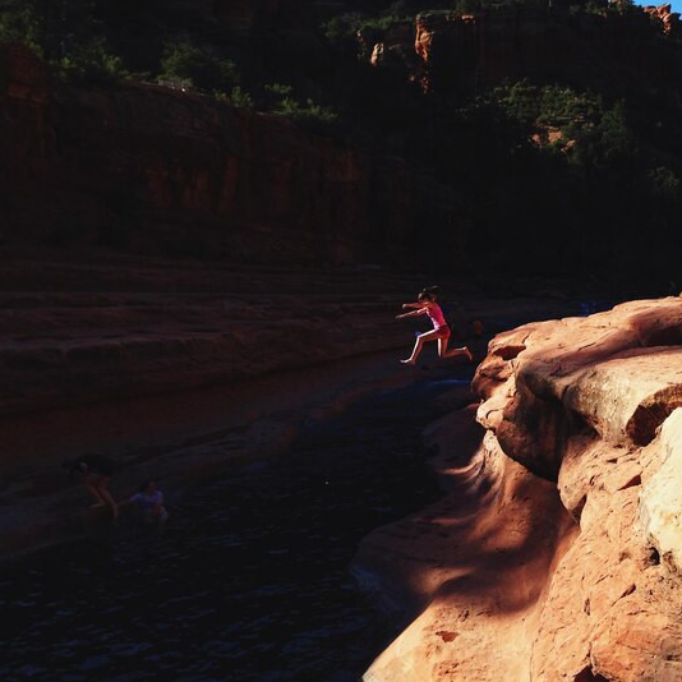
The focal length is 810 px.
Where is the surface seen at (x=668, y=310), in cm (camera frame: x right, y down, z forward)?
(284, -26, 706)

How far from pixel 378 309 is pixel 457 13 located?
1301 inches

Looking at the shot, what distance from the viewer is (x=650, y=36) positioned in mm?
45954

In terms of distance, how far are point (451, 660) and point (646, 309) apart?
11.9 ft

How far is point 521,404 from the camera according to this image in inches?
297

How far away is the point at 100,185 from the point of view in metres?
18.5

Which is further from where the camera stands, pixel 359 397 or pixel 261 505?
pixel 359 397

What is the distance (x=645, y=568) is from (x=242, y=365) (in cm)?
1108

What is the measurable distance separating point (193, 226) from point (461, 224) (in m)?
17.1

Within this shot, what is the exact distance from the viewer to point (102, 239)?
59.7 feet

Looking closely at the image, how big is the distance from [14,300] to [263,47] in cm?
2842

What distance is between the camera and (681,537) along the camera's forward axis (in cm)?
398

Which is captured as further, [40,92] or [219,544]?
[40,92]

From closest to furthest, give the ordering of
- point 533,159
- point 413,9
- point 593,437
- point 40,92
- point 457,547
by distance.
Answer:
point 593,437 → point 457,547 → point 40,92 → point 533,159 → point 413,9

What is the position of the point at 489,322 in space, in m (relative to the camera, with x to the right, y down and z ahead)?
(4.94, -0.62, 27.01)

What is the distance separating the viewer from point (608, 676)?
4307 millimetres

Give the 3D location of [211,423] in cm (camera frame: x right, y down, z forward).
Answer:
(-213, 135, 1337)

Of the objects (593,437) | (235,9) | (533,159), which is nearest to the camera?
(593,437)

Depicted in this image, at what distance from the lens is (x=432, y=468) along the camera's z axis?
11.6 metres

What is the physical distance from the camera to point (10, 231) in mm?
15872

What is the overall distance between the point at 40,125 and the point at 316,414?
28.1 ft

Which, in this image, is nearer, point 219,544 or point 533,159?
point 219,544

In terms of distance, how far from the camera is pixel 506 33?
4907 cm
